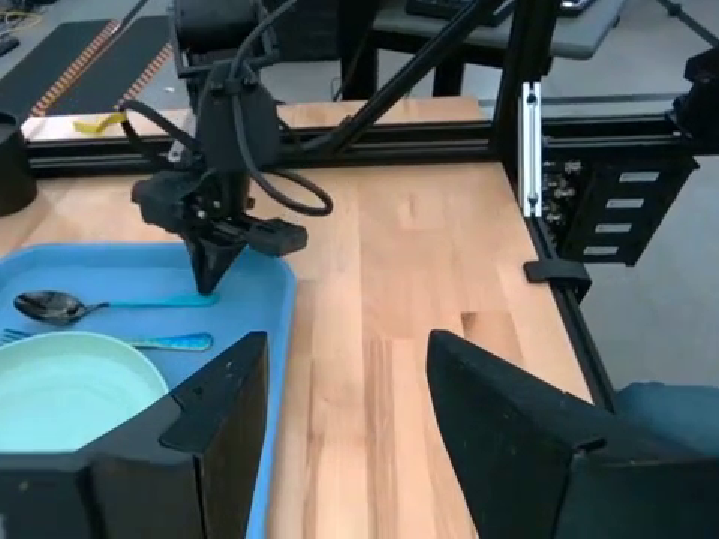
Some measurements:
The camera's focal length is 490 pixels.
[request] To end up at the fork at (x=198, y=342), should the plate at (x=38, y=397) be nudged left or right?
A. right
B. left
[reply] A.
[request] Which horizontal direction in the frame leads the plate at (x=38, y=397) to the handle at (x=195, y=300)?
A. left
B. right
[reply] B.
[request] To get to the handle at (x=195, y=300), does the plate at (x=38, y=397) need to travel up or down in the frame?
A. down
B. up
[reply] B.
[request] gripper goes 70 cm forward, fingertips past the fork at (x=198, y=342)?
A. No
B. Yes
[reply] B.
